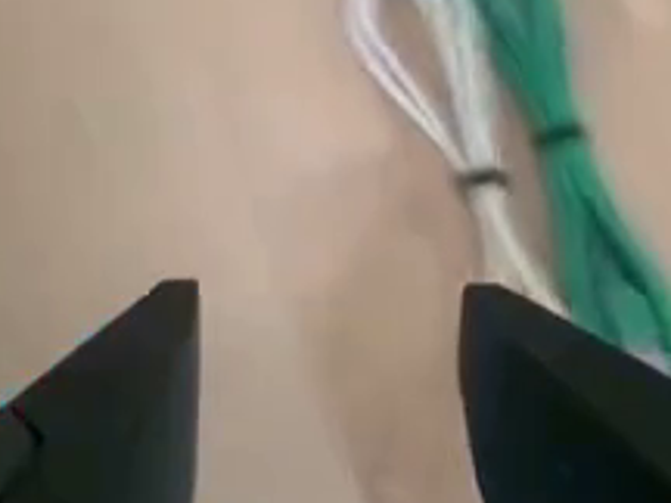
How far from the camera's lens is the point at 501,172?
0.990 feet

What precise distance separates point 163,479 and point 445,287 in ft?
0.725

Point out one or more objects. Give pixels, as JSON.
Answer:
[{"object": "green cable", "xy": [566, 175]}, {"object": "white cable", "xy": [420, 66]}]

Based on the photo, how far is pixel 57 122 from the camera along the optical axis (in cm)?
29.9

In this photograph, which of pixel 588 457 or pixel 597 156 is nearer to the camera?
pixel 588 457

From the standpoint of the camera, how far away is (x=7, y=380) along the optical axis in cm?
29.0

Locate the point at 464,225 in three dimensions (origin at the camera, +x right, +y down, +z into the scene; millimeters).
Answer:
(37, -8, 301)

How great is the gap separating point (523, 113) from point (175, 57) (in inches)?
4.17

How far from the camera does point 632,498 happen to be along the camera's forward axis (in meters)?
0.074

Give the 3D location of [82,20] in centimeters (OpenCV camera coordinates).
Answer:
(-7.9, -7.2, 30.3)

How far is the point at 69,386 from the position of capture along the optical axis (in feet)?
0.255

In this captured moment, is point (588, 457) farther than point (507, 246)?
No

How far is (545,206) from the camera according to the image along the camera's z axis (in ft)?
0.990

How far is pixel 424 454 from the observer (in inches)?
11.53

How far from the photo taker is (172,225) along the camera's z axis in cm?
29.7

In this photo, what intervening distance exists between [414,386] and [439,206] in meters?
0.052

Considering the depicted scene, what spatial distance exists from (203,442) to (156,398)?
8.62 inches
